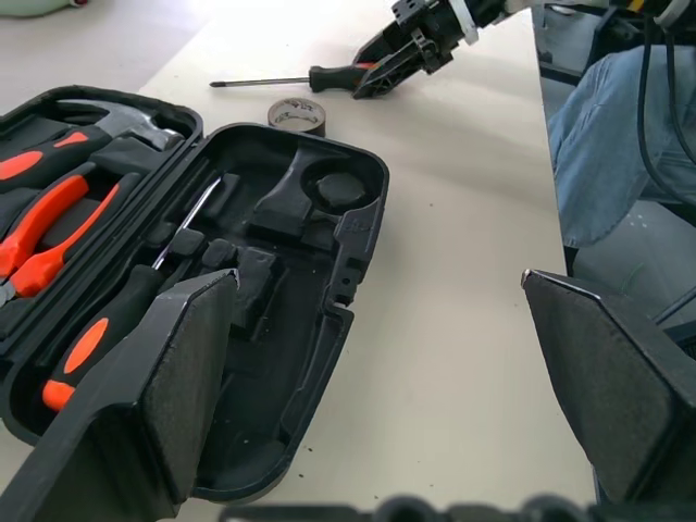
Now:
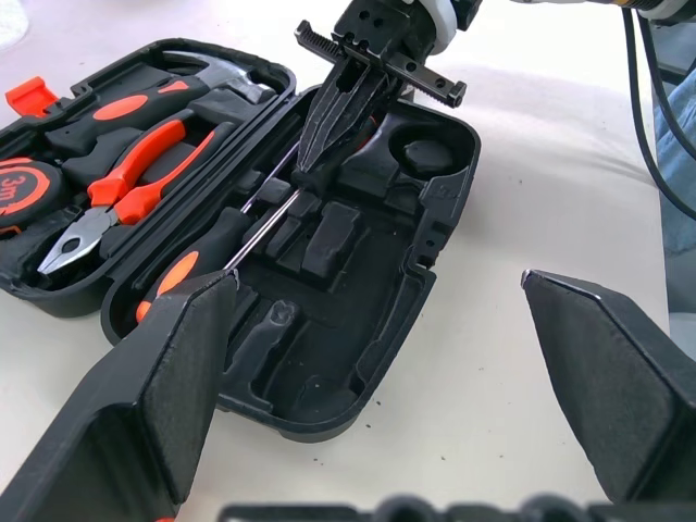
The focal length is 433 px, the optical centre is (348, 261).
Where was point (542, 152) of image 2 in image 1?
[449, 174]
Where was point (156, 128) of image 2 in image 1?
[54, 186]
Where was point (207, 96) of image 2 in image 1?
[109, 146]
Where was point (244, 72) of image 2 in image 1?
[148, 117]
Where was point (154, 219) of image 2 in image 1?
[58, 287]
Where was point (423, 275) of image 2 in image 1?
[341, 315]
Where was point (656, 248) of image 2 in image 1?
[558, 257]
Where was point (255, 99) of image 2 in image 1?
[161, 145]
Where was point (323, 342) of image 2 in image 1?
[249, 394]
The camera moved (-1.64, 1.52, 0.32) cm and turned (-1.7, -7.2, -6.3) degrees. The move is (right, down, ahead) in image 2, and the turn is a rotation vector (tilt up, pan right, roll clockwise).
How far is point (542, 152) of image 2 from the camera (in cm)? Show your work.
In image 1: (449, 174)
Lens distortion: small
With the camera's turn undone = (449, 174) rotated by (1.7, 7.2, 6.3) degrees = (519, 172)
Parallax in x = 519 - 542 = -23 px
Pixels from centre = 519 - 348 = 171 px
Depth = (focal length · move right - pixels from centre · move ahead) / parallax = (433 · (-1.64) - 171 · 0.32) / (-23) = (-710.12 - 54.72) / (-23) = -764.84 / (-23) = 33.3 cm
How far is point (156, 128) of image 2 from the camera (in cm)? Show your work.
In image 1: (54, 186)
Lens distortion: small
With the camera's turn undone = (54, 186) rotated by (1.7, 7.2, 6.3) degrees = (136, 152)
Parallax in y = 152 - 128 = 24 px
Pixels from centre = 152 - 261 = -109 px
Depth = (focal length · move down - pixels from centre · move ahead) / parallax = (433 · 1.52 - (-109) · 0.32) / 24 = (658.16 - (-34.88)) / 24 = 693.04 / 24 = 28.9 cm
